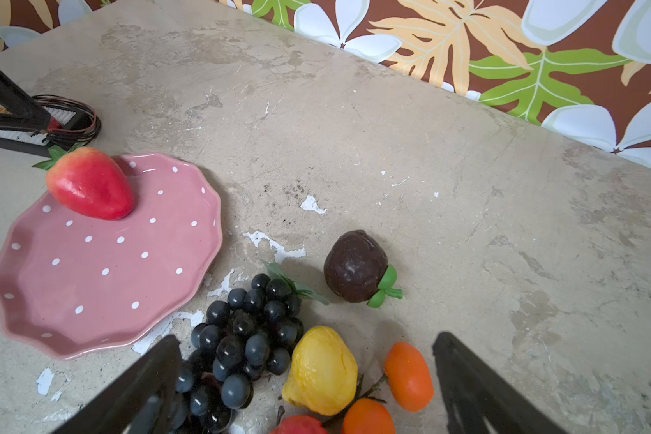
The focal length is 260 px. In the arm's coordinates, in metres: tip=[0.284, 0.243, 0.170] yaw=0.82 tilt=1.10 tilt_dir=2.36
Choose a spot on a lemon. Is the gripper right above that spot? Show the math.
Lemon: pixel (323, 377)
Where the gripper would land: (293, 378)
Offset right in the picture ≈ 0.020 m
Offset up in the picture ≈ 0.001 m
Picture right, in the arm's axes = (cos(yaw), sin(yaw)) = (cos(0.82), sin(0.82)) = (0.682, 0.731)
Picture up, in the arm's axes = (-sin(yaw), cos(yaw)) = (-0.731, 0.682)
Move = offset right × picture right + offset up × picture up = 0.020 × (0.682, 0.731) + 0.001 × (-0.731, 0.682) = (0.013, 0.015) m
New position = tip + move = (0.284, 0.243) + (0.013, 0.015) = (0.297, 0.258) m
Distance to move = √(0.013² + 0.015²) = 0.01985 m
Lined up (within 0.02 m)? 0.01985 < 0.02, so yes
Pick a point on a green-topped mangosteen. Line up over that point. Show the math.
Green-topped mangosteen: pixel (359, 272)
Where the gripper would land: (293, 378)
Offset right in the picture ≈ 0.052 m
Offset up in the picture ≈ 0.072 m
Picture right, in the arm's axes = (cos(yaw), sin(yaw)) = (cos(0.82), sin(0.82)) = (0.682, 0.731)
Picture up, in the arm's axes = (-sin(yaw), cos(yaw)) = (-0.731, 0.682)
Move = offset right × picture right + offset up × picture up = 0.052 × (0.682, 0.731) + 0.072 × (-0.731, 0.682) = (-0.017, 0.087) m
New position = tip + move = (0.284, 0.243) + (-0.017, 0.087) = (0.267, 0.330) m
Distance to move = √((-0.017)² + 0.087²) = 0.089 m
Lined up already (within 0.02 m)? 0.089 ≥ 0.02, so no
